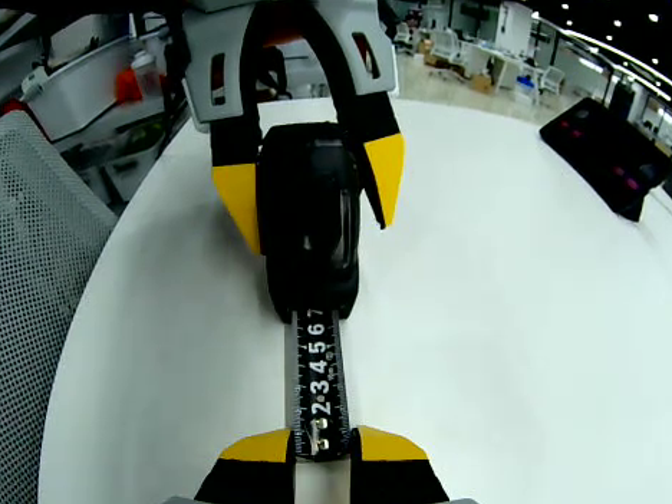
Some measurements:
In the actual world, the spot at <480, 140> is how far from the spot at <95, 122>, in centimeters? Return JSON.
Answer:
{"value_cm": 124.8}
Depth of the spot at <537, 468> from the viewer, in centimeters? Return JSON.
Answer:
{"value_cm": 9.7}
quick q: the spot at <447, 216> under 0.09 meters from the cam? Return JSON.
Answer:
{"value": false}
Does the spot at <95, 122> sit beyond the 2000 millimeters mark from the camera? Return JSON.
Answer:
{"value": false}
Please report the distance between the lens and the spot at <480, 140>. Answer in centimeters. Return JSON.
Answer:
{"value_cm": 32.8}
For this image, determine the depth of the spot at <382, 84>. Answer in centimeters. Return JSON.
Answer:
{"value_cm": 12.9}
